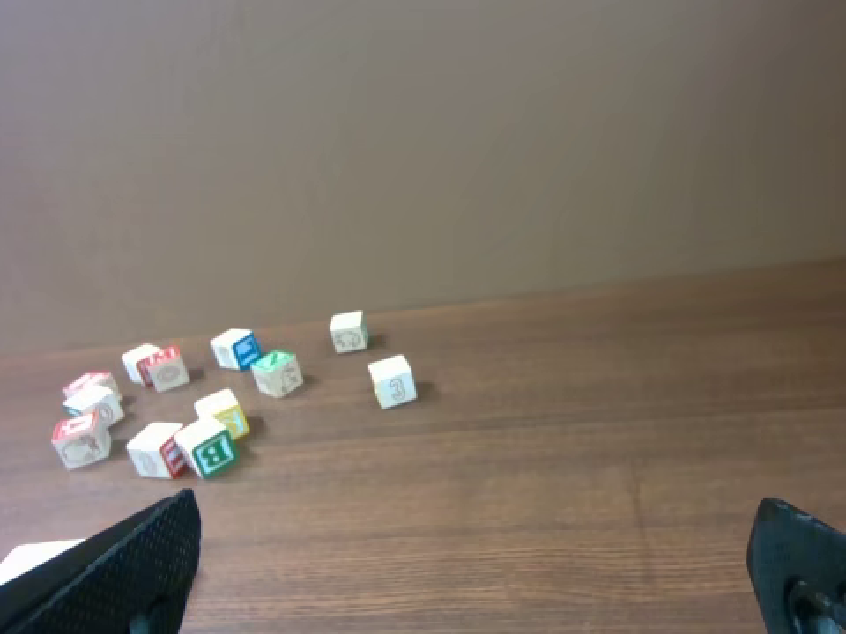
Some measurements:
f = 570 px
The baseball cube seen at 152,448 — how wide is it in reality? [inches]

1.5

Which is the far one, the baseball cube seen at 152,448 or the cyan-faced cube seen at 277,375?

cyan-faced cube

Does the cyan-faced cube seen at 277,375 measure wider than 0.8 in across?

Yep

